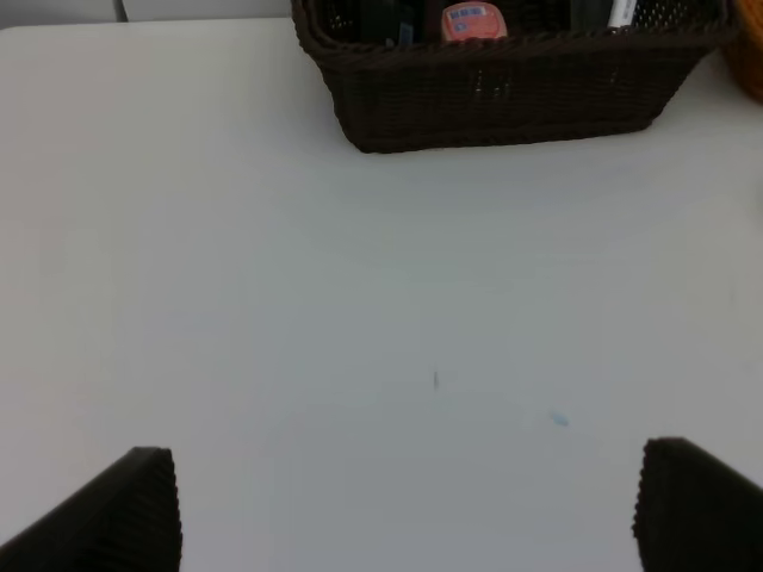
Q: Check whether the brown basket at (501,89) sits less than 100 mm away from the jaw tips.
A: no
